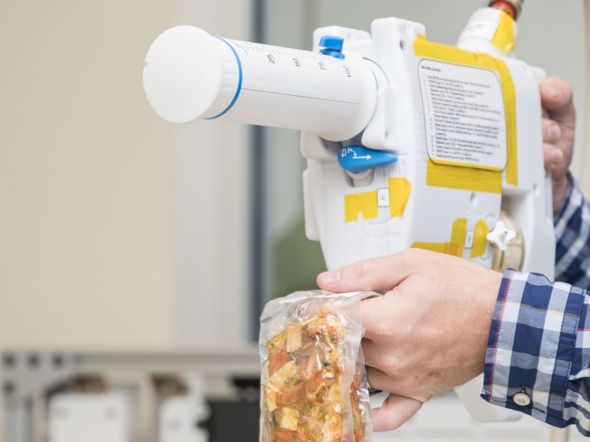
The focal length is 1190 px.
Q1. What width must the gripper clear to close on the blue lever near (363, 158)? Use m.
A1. In reality, the blue lever near (363, 158) is 0.015 m wide.

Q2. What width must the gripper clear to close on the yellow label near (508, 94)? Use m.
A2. In reality, the yellow label near (508, 94) is 0.064 m wide.

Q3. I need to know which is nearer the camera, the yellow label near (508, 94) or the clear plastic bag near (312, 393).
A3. For the yellow label near (508, 94) versus the clear plastic bag near (312, 393), closer to the camera is the clear plastic bag.

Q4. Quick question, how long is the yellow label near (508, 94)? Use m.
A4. The real-world length of the yellow label near (508, 94) comes to approximately 0.092 m.

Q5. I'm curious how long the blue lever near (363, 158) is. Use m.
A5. The maximum extent of the blue lever near (363, 158) is roughly 0.035 m.

